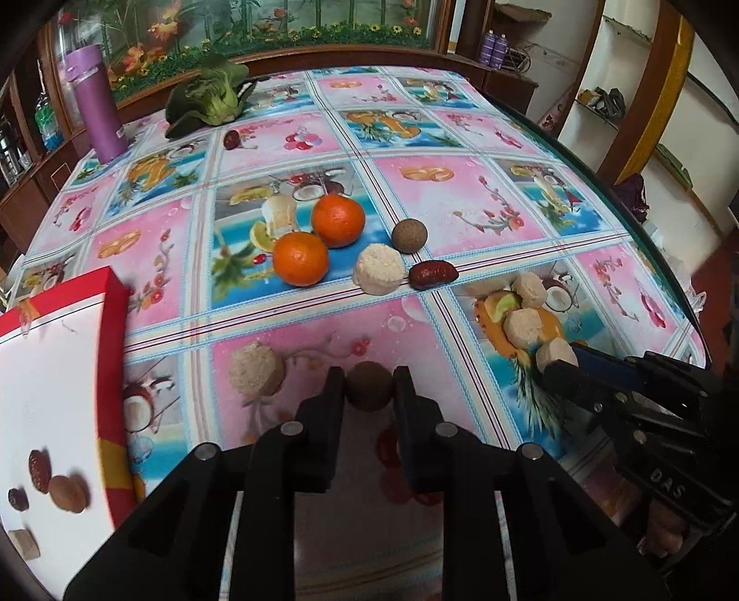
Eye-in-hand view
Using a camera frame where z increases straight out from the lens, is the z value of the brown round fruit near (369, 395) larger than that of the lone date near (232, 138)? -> No
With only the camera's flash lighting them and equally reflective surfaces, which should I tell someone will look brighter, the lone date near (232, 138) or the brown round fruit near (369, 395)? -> The brown round fruit
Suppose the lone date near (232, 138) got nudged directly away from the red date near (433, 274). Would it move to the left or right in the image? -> Left
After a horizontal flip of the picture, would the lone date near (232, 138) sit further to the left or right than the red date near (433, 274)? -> Right
